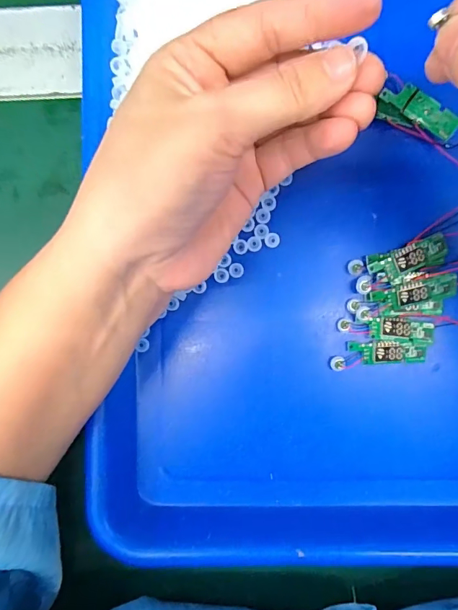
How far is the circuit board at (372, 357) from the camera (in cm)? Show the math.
Edges: (329, 358), (427, 348)
True size ≈ 5.3 cm
Apparent size = √((427 − 329)² + (358 − 348)²) = 99 px
Focal length ≈ 420 px
Distance = focal length × true size ÷ apparent size = 420 × 5.3 ÷ 99 = 22.5 cm
